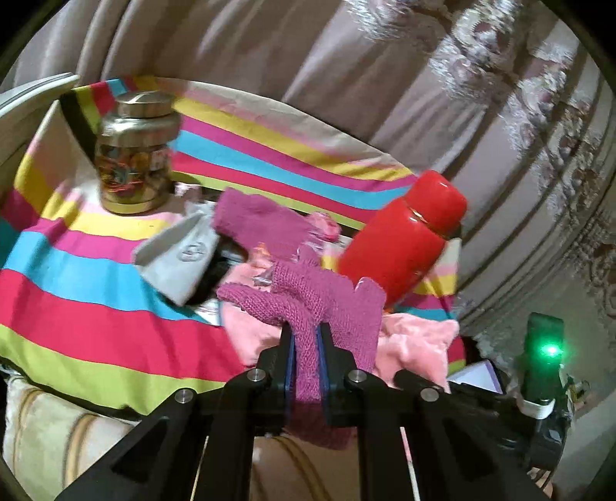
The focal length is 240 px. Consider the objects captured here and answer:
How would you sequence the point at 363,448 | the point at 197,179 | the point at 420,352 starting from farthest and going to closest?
the point at 197,179 > the point at 420,352 > the point at 363,448

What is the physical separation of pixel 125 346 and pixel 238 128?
0.54m

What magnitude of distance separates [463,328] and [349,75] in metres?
1.60

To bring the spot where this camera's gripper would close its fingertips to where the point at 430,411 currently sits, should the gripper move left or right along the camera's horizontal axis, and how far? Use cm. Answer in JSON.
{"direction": "right", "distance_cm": 3.9}

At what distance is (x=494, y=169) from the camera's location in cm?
53.7

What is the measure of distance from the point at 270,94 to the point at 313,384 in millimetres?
624

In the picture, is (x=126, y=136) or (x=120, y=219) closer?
(x=126, y=136)

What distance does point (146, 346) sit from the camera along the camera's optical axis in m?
0.19

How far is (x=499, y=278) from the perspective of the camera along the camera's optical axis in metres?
0.86

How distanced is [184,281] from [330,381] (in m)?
0.19

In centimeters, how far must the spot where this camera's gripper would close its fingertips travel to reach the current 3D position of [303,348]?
2.4

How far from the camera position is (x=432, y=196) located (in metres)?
0.27

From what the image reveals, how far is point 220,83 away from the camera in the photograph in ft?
1.39

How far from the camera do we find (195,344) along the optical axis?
0.22 m

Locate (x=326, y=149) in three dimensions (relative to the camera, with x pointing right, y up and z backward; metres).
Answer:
(0.063, 0.321, -0.602)

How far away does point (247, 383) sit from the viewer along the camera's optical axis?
0.07 metres

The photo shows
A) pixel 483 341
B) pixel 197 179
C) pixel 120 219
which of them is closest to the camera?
pixel 120 219

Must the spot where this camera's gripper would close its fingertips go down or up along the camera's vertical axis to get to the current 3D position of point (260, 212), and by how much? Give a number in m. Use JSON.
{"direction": "up", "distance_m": 0.105}

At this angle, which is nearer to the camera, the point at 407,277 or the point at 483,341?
the point at 407,277

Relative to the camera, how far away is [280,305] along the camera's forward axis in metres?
0.12

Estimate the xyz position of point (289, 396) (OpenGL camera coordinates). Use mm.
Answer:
(-5, -44, -71)

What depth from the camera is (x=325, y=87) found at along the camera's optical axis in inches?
18.60

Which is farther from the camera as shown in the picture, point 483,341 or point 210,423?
point 483,341

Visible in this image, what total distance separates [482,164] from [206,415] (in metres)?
0.88

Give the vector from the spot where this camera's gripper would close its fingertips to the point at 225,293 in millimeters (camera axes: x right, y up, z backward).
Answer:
(-45, 18, -2)

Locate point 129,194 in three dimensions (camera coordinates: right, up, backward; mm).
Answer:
(-246, 100, -260)

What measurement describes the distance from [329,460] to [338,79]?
69.9 cm
